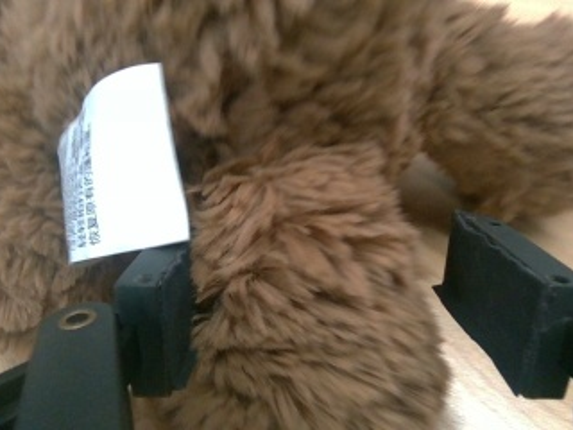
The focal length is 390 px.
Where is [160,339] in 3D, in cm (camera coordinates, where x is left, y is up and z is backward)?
(2.2, -2.2, -6.9)

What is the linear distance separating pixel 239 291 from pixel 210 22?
0.241 feet

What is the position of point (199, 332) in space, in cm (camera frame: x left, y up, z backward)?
(1.8, -2.5, -8.3)

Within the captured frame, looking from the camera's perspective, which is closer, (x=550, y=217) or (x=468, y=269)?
(x=468, y=269)

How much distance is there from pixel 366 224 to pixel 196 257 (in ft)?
0.13

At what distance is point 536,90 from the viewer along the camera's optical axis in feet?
0.46

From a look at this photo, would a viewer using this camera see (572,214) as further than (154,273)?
Yes

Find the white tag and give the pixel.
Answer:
(122,162)

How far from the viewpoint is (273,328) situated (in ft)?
0.26

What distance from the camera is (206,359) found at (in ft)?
0.27

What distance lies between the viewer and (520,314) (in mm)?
72

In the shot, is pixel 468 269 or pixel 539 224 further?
pixel 539 224

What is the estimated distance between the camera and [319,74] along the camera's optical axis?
112 mm

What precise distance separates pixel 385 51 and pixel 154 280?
0.296 ft

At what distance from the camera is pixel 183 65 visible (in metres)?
0.11

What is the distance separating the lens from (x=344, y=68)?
112 millimetres

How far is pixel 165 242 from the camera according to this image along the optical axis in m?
0.09
